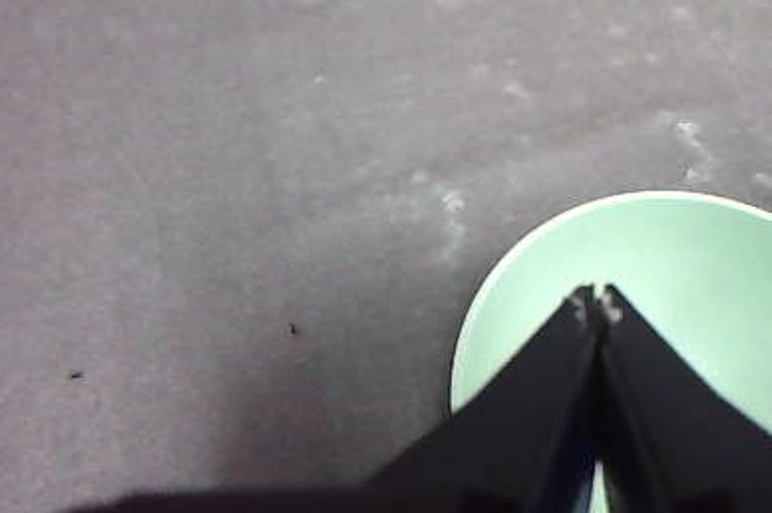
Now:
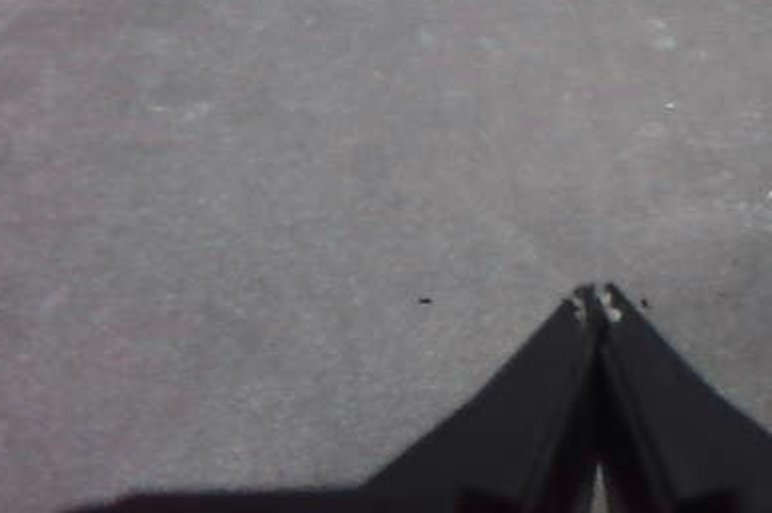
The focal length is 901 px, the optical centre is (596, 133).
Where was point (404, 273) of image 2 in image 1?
[50, 348]
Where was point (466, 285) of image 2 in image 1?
[116, 348]
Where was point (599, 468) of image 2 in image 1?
on the gripper
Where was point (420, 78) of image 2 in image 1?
[41, 89]
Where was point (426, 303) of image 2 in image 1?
[77, 377]
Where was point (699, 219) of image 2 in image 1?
[346, 220]
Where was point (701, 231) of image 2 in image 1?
[348, 234]
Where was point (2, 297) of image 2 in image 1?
out of view
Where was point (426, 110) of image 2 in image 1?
[53, 133]
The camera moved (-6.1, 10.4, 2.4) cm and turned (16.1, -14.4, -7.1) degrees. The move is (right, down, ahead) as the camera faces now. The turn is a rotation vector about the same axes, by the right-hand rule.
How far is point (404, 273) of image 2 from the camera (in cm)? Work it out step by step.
Match in image 1: (50, 348)
Lens distortion: small
Without the rotation = (50, 348) rotated by (-16.1, 14.4, 7.1) degrees = (252, 541)
Shift in y = 541 - 273 = 268 px
Pixels from centre = 541 - 133 = 408 px
Depth = (focal length * move down - pixels from centre * move ahead) / shift = (901 * 10.4 - 408 * 2.4) / 268 = (9370.4 - 979.2) / 268 = 8391.2 / 268 = 31.3 cm
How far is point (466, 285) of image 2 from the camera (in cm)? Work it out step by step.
Match in image 1: (116, 348)
Lens distortion: small
Without the rotation = (116, 348) rotated by (-16.1, 14.4, 7.1) degrees = (308, 554)
Shift in y = 554 - 285 = 269 px
Pixels from centre = 554 - 133 = 421 px
Depth = (focal length * move down - pixels from centre * move ahead) / shift = (901 * 10.4 - 421 * 2.4) / 269 = (9370.4 - 1010.4) / 269 = 8360 / 269 = 31.1 cm
